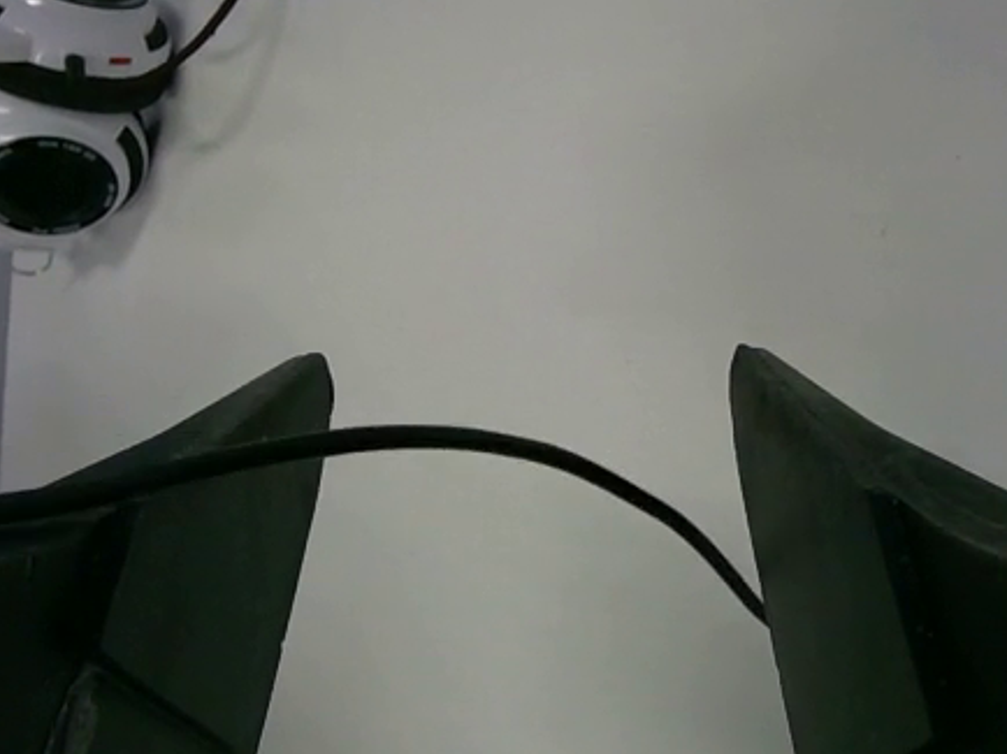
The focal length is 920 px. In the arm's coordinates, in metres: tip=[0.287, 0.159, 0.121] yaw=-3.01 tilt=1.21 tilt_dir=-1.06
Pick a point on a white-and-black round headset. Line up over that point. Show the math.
White-and-black round headset: at (63, 45)
Spot straight below the gripper: (830, 385)
Error right in the picture ≈ -0.337 m
Error up in the picture ≈ 0.169 m
Picture right, in the arm's axes = (cos(yaw), sin(yaw)) = (cos(-3.01), sin(-3.01)) = (-0.991, -0.131)
Picture up, in the arm's axes = (-sin(yaw), cos(yaw)) = (0.131, -0.991)
Move = error right · picture right + error up · picture up = -0.337 · (-0.991, -0.131) + 0.169 · (0.131, -0.991) = (0.356, -0.123) m
Goal = tip + move = (0.287, 0.159) + (0.356, -0.123) = (0.643, 0.036) m
Distance to move = √(0.356² + (-0.123)²) = 0.377 m
Lined up before the move (within 0.02 m)? 0.377 ≥ 0.02, so no
